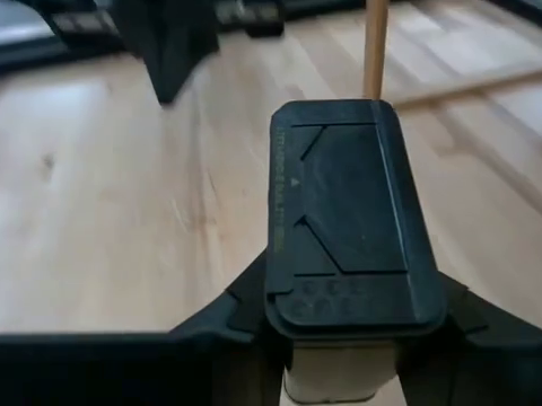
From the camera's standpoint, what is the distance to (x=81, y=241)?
26.9 centimetres

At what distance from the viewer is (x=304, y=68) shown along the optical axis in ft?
1.340

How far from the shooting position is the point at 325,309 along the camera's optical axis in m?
0.065

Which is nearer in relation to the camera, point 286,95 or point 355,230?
point 355,230

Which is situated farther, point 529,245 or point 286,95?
point 286,95

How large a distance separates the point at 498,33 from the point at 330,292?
1.578ft

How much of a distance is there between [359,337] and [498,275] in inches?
7.01

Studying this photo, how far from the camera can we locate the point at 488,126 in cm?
29.1

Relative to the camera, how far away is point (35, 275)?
25.2cm

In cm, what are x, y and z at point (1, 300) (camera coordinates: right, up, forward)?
(-16.8, -6.1, 24.2)

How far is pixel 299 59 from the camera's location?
0.426 m

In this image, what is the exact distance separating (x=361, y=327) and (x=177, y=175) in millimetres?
262

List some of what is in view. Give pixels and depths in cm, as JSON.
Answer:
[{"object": "black lid", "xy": [348, 214], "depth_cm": 7.6}]

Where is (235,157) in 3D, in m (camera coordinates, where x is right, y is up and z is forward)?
(-0.029, 0.038, 0.312)

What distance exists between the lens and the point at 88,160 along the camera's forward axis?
338 millimetres

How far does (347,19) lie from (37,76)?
1.343 feet

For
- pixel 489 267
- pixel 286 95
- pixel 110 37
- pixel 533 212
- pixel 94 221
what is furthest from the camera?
pixel 286 95

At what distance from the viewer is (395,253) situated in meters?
0.071
